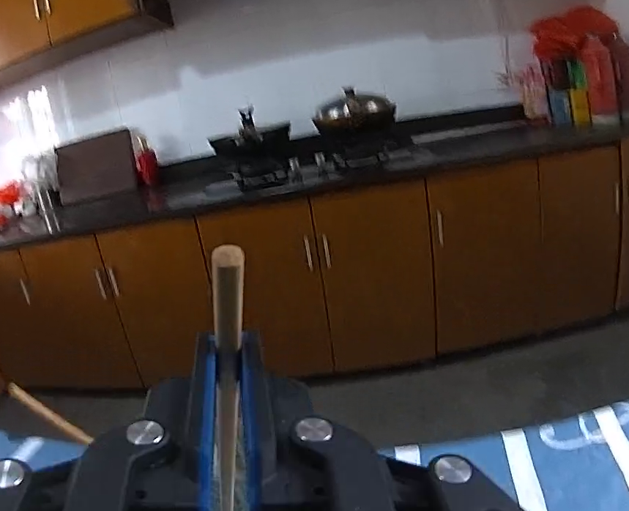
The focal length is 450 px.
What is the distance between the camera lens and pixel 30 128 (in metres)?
1.847

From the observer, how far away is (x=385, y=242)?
143.9 centimetres

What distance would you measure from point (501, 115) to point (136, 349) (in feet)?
5.918

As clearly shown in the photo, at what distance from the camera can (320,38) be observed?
5.689ft

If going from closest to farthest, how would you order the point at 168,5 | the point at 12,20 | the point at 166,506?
the point at 166,506
the point at 12,20
the point at 168,5

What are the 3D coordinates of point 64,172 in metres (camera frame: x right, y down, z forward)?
(-1.163, -0.390, 1.849)

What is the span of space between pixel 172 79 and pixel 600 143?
174.3 cm

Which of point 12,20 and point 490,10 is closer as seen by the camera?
point 12,20

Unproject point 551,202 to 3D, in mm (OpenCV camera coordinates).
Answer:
(826, -167, 1388)

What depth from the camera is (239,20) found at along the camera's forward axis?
170.8cm

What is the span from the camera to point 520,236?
1429mm

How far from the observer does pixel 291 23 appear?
1712 millimetres

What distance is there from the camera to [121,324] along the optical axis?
60.87 inches

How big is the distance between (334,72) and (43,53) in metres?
1.220

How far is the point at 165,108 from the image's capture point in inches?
71.93

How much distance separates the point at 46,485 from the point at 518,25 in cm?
217.8

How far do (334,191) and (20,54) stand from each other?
1.360 meters

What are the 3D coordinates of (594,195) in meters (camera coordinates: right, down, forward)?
(1.016, -0.192, 1.376)

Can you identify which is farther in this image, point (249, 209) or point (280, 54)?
point (280, 54)

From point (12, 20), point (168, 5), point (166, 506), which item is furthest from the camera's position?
point (168, 5)

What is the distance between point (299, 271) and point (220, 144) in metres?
0.534

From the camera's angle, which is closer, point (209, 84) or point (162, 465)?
point (162, 465)

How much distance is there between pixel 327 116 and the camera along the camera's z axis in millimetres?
1528
